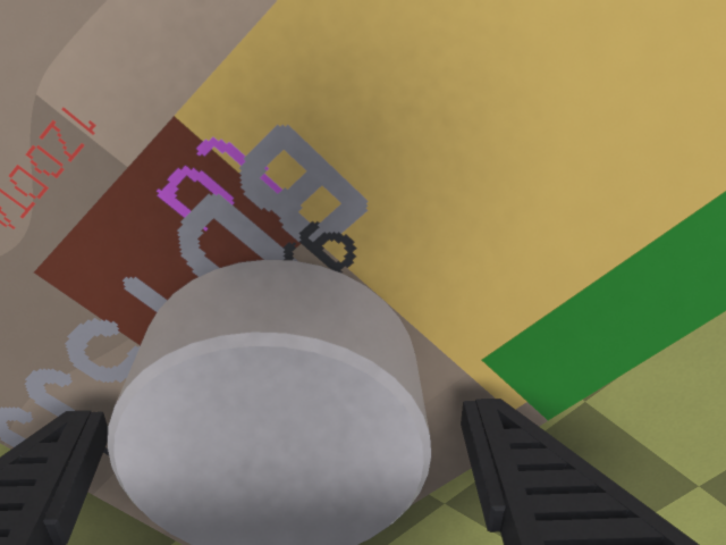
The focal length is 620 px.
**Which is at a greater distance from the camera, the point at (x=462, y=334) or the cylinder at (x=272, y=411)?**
The point at (x=462, y=334)

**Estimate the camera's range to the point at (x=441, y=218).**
Around 10.2 cm

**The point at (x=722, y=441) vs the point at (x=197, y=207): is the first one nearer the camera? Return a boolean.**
False

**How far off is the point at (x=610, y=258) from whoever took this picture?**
Around 10.8 cm

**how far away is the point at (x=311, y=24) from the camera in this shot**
Around 8.6 cm

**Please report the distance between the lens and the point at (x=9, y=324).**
Around 11.0 cm

